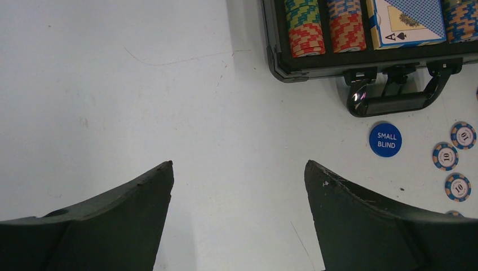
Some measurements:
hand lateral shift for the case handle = Right: 165 mm.
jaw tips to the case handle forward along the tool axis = 152 mm.
